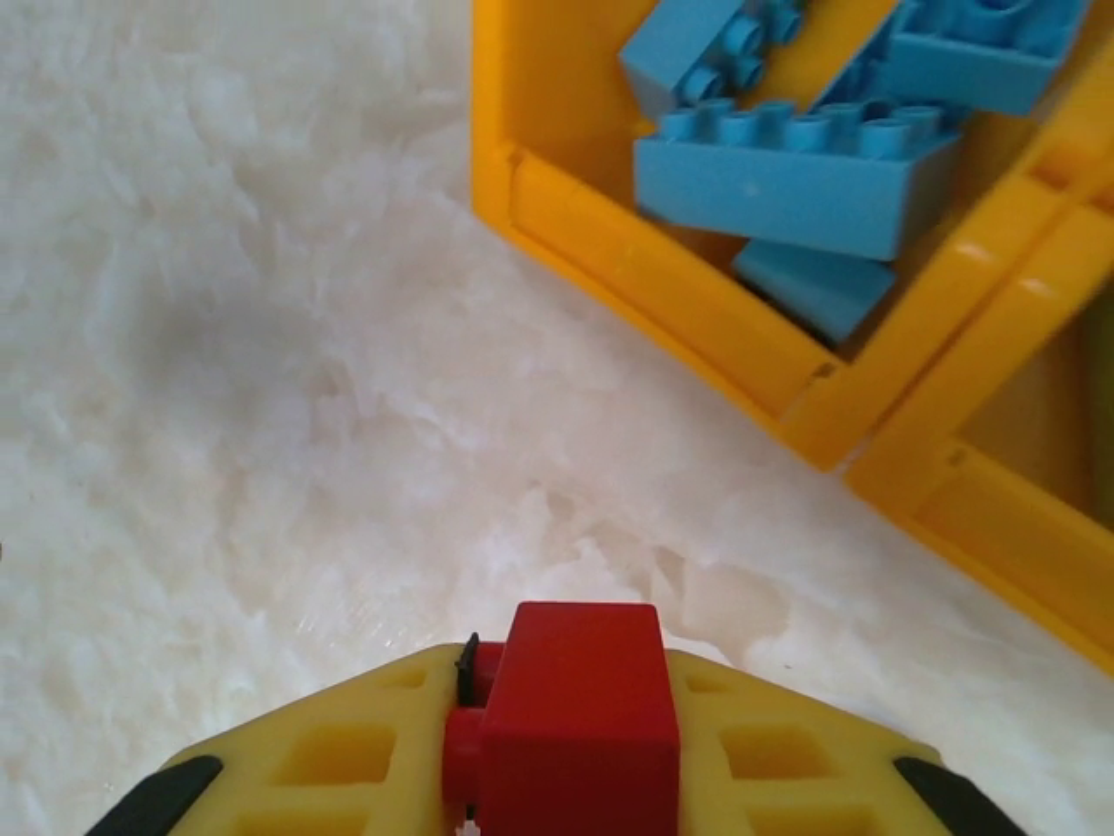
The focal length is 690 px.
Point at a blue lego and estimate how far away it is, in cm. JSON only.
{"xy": [845, 178], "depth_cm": 13.5}
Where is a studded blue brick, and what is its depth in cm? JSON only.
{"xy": [972, 53], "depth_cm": 13.8}
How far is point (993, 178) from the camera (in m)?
0.17
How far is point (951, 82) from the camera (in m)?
0.14
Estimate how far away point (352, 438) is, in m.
0.23
